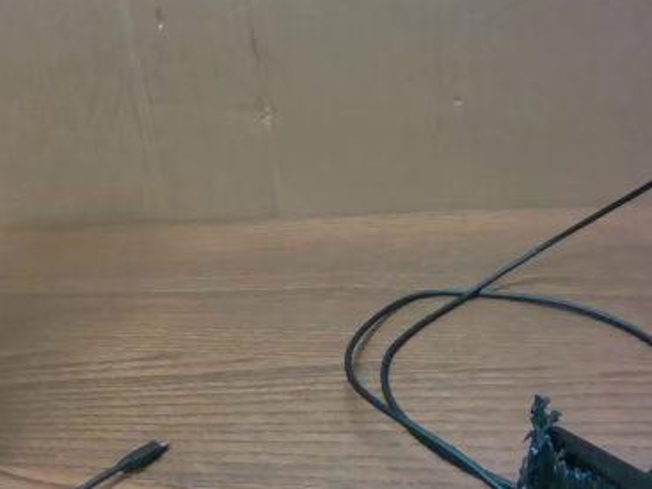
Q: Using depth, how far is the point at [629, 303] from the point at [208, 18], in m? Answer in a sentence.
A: I get 0.454 metres.
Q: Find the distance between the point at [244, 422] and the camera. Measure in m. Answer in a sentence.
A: It's about 0.367 metres away.
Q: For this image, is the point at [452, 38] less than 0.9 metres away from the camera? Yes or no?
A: yes
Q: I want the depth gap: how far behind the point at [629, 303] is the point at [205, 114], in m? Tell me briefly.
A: About 0.173 metres.
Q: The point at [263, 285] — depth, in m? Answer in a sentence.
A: I'd estimate 0.524 metres.
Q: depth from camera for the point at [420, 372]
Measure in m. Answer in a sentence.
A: It's about 0.399 metres away.
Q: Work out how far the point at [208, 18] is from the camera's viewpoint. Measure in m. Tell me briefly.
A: Roughly 0.579 metres.
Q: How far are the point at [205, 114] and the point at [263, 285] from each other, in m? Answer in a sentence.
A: That's roughly 0.219 metres.
